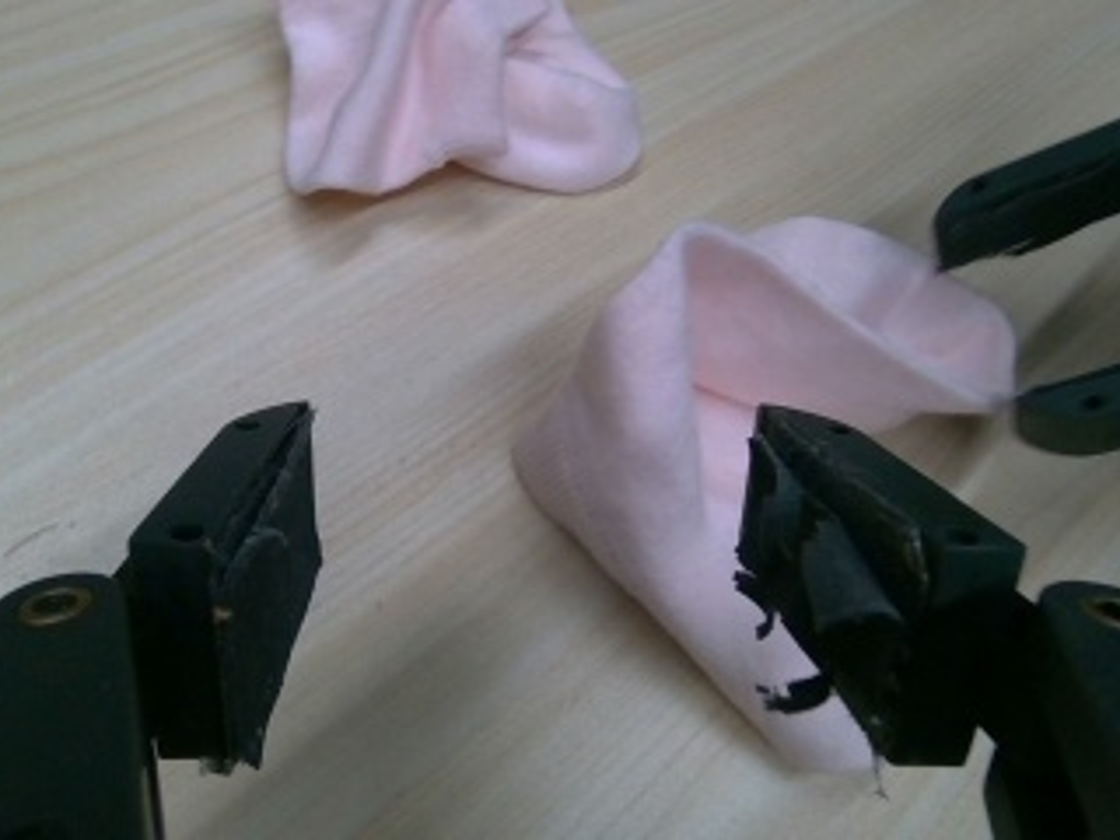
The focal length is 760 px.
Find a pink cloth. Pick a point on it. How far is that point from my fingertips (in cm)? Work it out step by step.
Where the fingertips would meet: pixel (534, 463), depth ~ 11.2 cm
Pink cloth: pixel (435, 82), depth ~ 17.4 cm
Ahead = object depth - fingertip depth = 17.4 - 11.2 = 6.2 cm
Right of the fingertips ~ -1.7 cm
Down from the fingertips ~ -8.4 cm
Total distance = sqrt(ahead**2 + right**2 + down**2) = sqrt(6.2**2 + (-1.7)**2 + (-8.4)**2) = 10.6 cm
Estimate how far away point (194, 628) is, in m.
0.069
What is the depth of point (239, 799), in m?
0.120
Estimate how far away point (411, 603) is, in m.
0.140
